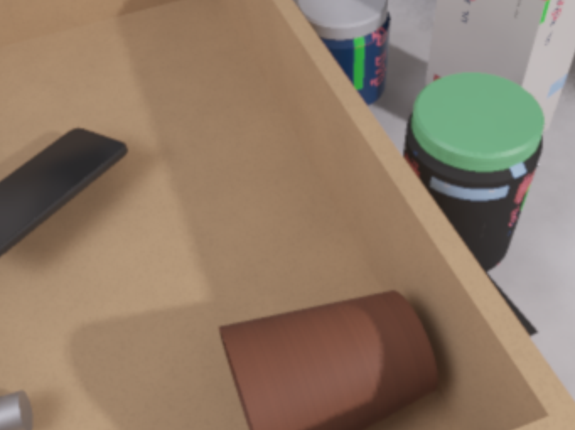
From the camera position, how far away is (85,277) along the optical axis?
48.5 cm

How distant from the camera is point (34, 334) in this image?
1.497 feet

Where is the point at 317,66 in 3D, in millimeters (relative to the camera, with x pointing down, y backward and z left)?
(-103, -443, -21)

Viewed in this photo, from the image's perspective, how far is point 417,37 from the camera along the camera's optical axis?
2.133 feet

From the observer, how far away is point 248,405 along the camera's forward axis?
1.088 ft

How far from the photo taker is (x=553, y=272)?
1.550ft

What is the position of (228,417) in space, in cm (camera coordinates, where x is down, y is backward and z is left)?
(12.7, -41.4, 3.8)

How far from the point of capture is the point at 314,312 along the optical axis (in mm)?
372

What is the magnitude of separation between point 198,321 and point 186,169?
0.485 ft

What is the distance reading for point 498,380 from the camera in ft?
1.072

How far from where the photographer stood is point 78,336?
45.4 centimetres

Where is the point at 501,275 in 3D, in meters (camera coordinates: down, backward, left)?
(0.043, -0.473, -0.152)

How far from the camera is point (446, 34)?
0.497 metres
